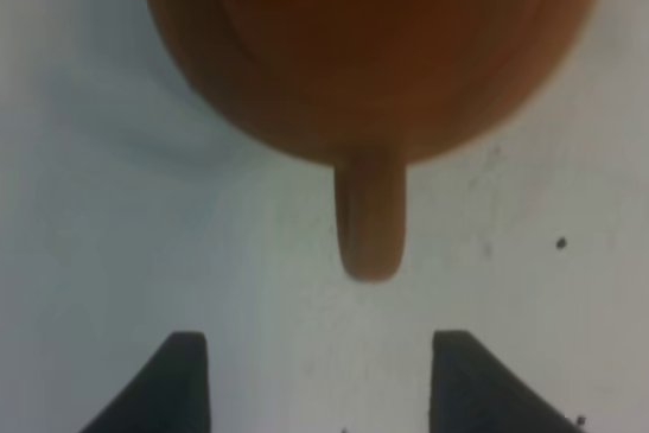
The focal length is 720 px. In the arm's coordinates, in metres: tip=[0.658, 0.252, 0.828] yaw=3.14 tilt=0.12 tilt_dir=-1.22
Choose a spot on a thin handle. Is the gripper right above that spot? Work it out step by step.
Thin handle: pixel (371, 182)
Going straight down, the gripper lands at: (328, 203)
Offset right in the picture: about 0.009 m
Offset up in the picture: about 0.023 m
Picture right, in the arm's axes = (cos(yaw), sin(yaw)) = (cos(3.14), sin(3.14)) = (-1.000, 0.002)
Picture up, in the arm's axes = (-sin(yaw), cos(yaw)) = (-0.002, -1.000)
Move = offset right * picture right + offset up * picture up = 0.009 * (-1.000, 0.002) + 0.023 * (-0.002, -1.000) = (-0.009, -0.023) m
Goal = tip + move = (0.658, 0.252) + (-0.009, -0.023) = (0.649, 0.229) m
Distance to move = sqrt((-0.009)^2 + (-0.023)^2) = 0.025 m
Lined up (within 0.02 m)? 0.025 >= 0.02, so no
